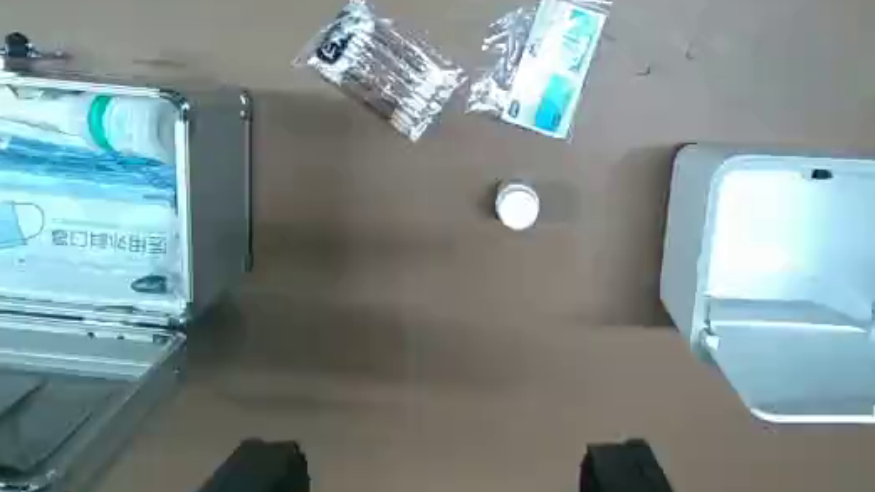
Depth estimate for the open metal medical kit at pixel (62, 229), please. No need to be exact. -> 20 in
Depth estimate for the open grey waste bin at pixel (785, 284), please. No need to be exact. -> 22 in
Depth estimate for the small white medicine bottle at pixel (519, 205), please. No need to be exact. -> 19 in
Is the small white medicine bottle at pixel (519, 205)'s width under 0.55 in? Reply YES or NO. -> NO
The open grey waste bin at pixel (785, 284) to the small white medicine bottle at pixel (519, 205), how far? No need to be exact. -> 10 in
